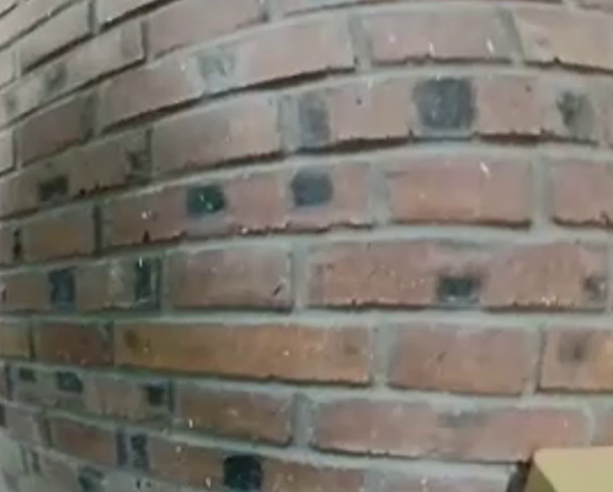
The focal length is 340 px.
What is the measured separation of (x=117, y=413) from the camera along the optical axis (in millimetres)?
285

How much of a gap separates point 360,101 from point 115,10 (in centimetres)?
25.6

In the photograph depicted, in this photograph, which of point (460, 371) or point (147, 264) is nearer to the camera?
point (460, 371)

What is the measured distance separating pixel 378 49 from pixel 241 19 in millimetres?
114

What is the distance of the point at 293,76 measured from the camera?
0.927ft

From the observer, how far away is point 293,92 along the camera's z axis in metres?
0.282

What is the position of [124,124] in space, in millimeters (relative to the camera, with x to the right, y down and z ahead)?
(-159, -123, 297)

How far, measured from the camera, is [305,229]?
0.278m

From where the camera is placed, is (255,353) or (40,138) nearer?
(255,353)

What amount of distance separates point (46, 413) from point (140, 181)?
29.9cm

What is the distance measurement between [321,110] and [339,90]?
0.84 inches

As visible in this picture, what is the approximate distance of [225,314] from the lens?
0.921ft

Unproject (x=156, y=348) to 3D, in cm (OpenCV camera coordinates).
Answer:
(-13.2, 9.2, 28.4)

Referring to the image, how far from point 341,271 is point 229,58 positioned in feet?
0.644

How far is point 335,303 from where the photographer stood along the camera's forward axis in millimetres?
274

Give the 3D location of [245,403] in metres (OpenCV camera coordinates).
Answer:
(-0.045, 0.133, 0.276)

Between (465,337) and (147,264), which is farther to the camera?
(147,264)

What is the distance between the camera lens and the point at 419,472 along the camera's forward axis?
262 millimetres

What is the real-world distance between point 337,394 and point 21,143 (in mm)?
423

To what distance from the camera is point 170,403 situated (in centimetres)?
28.2

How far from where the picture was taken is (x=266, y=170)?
11.11 inches
